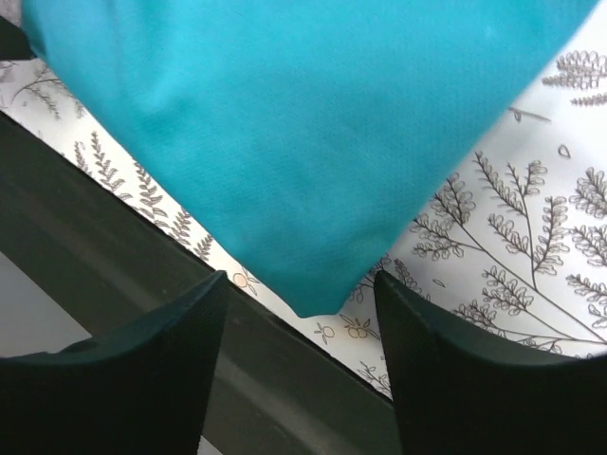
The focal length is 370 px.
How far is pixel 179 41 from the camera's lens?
12.8 centimetres

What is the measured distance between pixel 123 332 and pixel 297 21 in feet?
0.34

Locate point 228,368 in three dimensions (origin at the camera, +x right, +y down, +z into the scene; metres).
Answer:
(-0.044, 0.079, 0.214)

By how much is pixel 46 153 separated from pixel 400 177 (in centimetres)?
23.5

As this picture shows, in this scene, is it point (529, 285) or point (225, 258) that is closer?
point (529, 285)

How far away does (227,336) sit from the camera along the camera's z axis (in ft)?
0.68

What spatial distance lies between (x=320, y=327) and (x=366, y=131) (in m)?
0.10

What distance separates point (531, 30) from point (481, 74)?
16 mm

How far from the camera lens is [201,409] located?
115mm

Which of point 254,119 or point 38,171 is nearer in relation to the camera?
point 254,119

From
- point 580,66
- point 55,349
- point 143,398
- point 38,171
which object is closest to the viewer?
point 143,398

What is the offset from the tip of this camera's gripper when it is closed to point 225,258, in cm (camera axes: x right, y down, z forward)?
(-3.9, -0.6, 4.2)

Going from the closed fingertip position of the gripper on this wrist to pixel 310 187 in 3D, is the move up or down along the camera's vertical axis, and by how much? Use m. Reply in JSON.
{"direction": "up", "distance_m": 0.034}

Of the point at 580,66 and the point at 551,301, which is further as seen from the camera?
the point at 551,301

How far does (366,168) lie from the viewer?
0.12 metres

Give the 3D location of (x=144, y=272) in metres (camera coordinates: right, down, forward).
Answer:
(-0.097, 0.025, 0.226)

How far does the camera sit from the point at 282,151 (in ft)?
0.42

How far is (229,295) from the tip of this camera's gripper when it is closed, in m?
0.06

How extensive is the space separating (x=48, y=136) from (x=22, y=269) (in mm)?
133

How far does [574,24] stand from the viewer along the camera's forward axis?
0.332 ft

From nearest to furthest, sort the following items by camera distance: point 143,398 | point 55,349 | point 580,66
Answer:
point 143,398 → point 580,66 → point 55,349

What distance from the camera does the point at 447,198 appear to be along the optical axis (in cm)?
13.2

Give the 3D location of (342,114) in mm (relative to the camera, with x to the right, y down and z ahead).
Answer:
(12, -38, 119)

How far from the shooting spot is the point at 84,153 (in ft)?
0.72

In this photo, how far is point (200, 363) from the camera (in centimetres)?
11.3

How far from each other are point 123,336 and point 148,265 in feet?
0.49

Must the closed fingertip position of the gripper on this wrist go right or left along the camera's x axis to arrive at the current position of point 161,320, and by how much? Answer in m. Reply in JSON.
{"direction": "left", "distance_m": 0.035}
